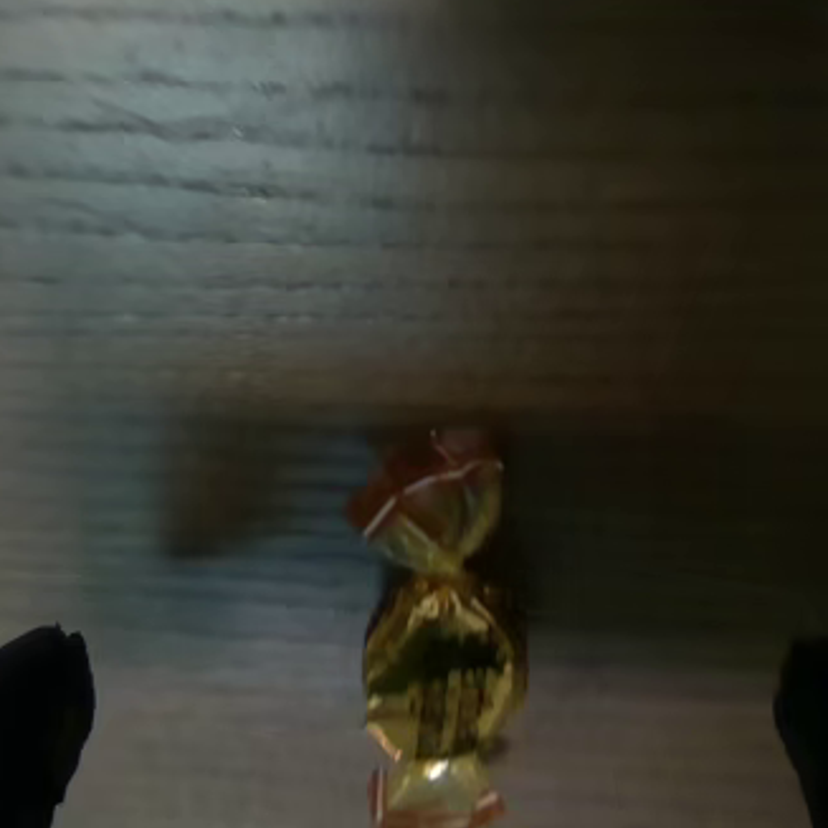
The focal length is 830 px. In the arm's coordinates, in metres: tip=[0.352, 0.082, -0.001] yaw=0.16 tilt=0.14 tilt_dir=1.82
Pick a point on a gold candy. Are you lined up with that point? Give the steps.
Gold candy: at (441, 616)
Going straight down, the gripper lands at: (446, 637)
Error right in the picture ≈ -0.001 m
Error up in the picture ≈ 0.003 m
Picture right, in the arm's axes = (cos(yaw), sin(yaw)) = (cos(0.16), sin(0.16)) = (0.987, 0.159)
Picture up, in the arm's axes = (-sin(yaw), cos(yaw)) = (-0.159, 0.987)
Move = error right × picture right + error up × picture up = -0.001 × (0.987, 0.159) + 0.003 × (-0.159, 0.987) = (-0.001, 0.003) m
Target = tip + move = (0.352, 0.082) + (-0.001, 0.003) = (0.351, 0.085) m
Length of the move = √((-0.001)² + 0.003²) = 0.003 m
Lined up (within 0.02 m)? 0.003 < 0.02, so yes
